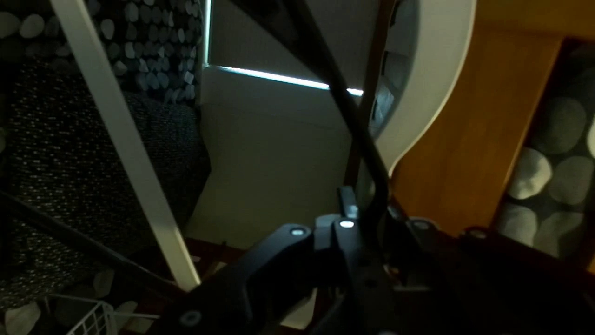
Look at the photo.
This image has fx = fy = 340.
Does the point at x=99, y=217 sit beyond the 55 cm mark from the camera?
Yes
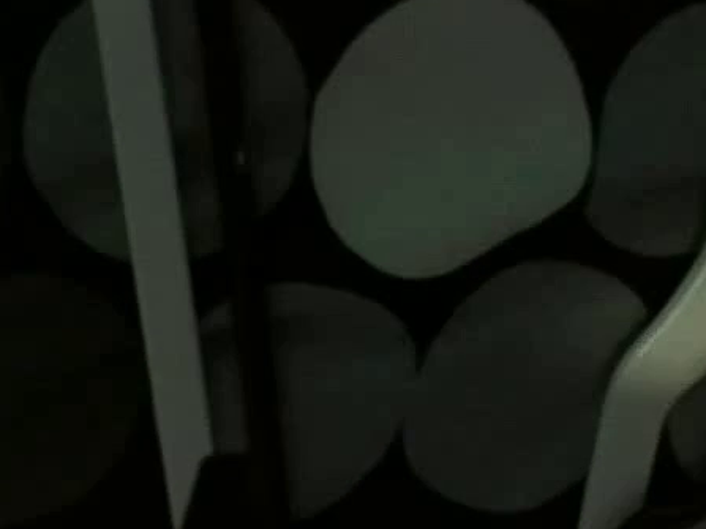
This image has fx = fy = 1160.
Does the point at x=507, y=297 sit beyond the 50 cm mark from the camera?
No
